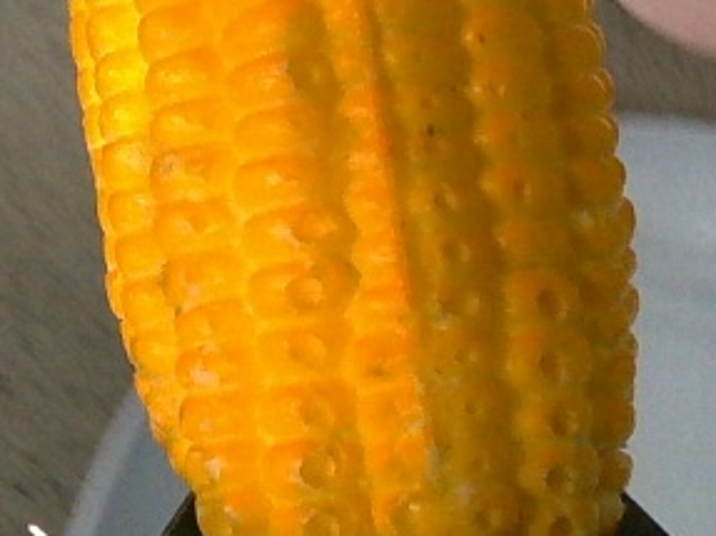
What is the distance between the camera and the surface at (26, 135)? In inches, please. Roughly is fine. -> 10 inches
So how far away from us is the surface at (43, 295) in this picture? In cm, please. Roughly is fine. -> 23 centimeters
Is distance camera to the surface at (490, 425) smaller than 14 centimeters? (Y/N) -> Y
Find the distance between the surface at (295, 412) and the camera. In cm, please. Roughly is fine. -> 7 centimeters
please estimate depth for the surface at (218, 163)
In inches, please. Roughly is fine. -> 3 inches
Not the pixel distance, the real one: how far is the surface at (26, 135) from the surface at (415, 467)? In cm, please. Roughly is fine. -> 20 centimeters
